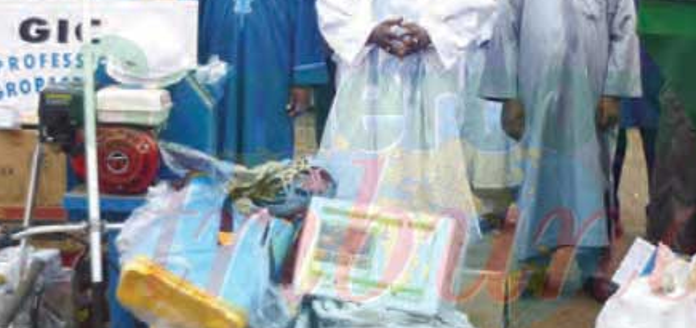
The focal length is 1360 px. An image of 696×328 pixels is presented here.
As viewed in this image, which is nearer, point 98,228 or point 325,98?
point 98,228

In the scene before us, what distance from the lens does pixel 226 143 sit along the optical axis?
6.23 metres

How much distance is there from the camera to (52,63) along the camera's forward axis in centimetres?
590

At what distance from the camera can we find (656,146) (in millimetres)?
6753

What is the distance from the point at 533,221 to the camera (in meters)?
6.33

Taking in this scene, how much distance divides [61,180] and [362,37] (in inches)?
54.9

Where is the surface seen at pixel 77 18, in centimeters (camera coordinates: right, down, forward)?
(-117, -63, 590)

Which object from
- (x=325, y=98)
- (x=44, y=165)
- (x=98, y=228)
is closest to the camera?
(x=98, y=228)

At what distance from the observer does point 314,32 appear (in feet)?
20.4

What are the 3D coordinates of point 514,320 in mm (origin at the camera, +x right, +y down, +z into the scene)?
(655, 617, 5366)

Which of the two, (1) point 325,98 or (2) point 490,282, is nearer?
(2) point 490,282

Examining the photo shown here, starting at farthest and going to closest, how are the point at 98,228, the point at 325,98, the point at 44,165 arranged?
the point at 325,98, the point at 44,165, the point at 98,228

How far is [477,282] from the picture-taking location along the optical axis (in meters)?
5.00

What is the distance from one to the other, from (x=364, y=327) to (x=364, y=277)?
23cm

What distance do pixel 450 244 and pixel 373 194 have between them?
2.52 feet

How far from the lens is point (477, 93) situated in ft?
21.1

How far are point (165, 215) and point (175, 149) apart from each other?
1.66ft

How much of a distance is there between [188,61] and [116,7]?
0.63 meters

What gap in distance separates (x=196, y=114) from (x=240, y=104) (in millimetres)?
937

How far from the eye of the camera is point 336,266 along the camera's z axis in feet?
15.6

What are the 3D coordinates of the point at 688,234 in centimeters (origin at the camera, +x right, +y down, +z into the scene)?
(157, 33, 625)

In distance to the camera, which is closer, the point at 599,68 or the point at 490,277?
the point at 490,277

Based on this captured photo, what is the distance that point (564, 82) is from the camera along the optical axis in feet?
20.4
